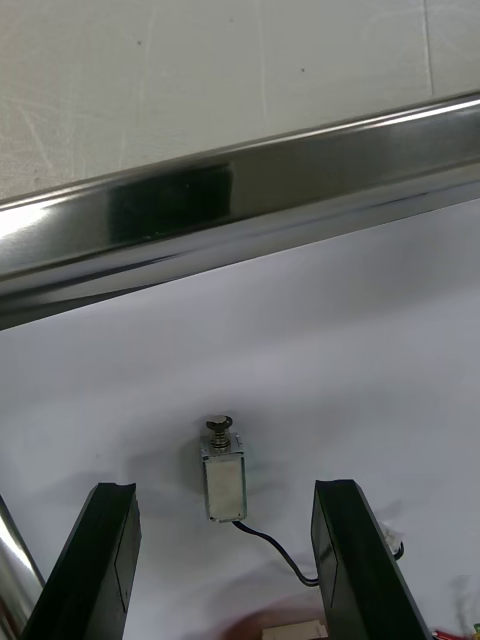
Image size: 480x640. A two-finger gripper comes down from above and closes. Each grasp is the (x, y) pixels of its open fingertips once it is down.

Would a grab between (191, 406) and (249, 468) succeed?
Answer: No

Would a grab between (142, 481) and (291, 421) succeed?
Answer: Yes

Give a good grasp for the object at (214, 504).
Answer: [[162, 469], [278, 454]]

